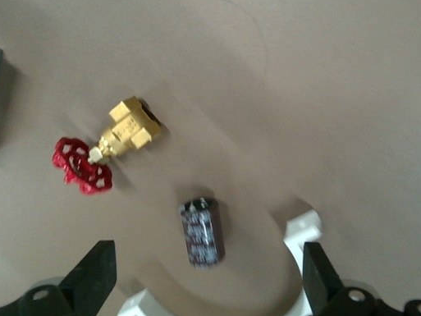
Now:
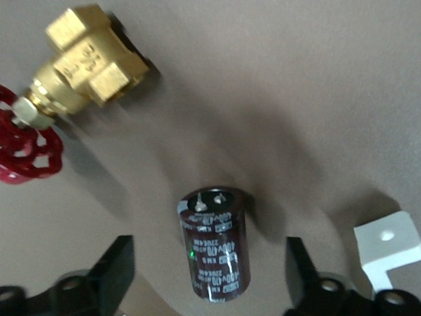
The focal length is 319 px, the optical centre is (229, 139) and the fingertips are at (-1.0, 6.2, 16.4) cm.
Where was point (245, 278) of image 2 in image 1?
[220, 252]
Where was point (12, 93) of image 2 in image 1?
[85, 144]
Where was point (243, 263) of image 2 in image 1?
[218, 242]
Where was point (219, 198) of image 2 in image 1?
[203, 203]
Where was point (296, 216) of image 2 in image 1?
[252, 214]
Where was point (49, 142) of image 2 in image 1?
[103, 171]
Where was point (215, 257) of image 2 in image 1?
[200, 238]
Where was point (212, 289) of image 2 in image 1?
[199, 259]
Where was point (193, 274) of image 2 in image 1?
[188, 250]
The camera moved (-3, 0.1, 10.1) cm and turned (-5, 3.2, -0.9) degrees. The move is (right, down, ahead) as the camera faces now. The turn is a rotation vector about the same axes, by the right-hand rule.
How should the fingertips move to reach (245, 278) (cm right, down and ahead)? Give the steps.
Match in image 1: (220, 252)
Lens distortion: small
With the camera's turn undone = (220, 252) rotated by (5, -3.2, 0.9) degrees = (201, 222)
Disparity in y = 222 - 278 = -56 px
Pixels from centre = 222 - 139 = 83 px
Depth = (focal length * move down - pixels from centre * move ahead) / disparity = (319 * 0.1 - 83 * 10.1) / (-56) = (31.9 - 838.3) / (-56) = -806.4 / (-56) = 14.4 cm
Right of the camera = (x - centre x) * depth / focal length = (245 - 229) * 14.4 / 319 = 0.7 cm
Down from the camera = (y - centre y) * depth / focal length = (278 - 139) * 14.4 / 319 = 6.3 cm
From the fingertips = (right, down, depth) - fingertips = (0.7, 6.3, 14.4) - (-1.0, 6.2, 16.4) = (1.7, 0.1, -2.0) cm
Between the fingers? yes
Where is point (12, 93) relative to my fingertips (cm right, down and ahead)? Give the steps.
Match in image 1: (85, 144)
Lens distortion: small
With the camera's turn undone = (85, 144) rotated by (5, -3.2, 0.9) degrees = (63, 113)
Disparity in x = 63 - 12 = 51 px
Pixels from centre = 63 - 229 = -166 px
Depth = (focal length * move right - pixels from centre * move ahead) / disparity = (319 * (-3) - (-166) * 10.1) / 51 = (-957 - (-1676.6)) / 51 = 719.6 / 51 = 14.1 cm
Right of the camera = (x - centre x) * depth / focal length = (12 - 229) * 14.1 / 319 = -9.6 cm
Down from the camera = (y - centre y) * depth / focal length = (93 - 139) * 14.1 / 319 = -2.0 cm
From the fingertips = (right, down, depth) - fingertips = (-9.6, -2.0, 14.1) - (-1.0, 6.2, 16.4) = (-8.6, -8.2, -2.3) cm
Between the fingers? no
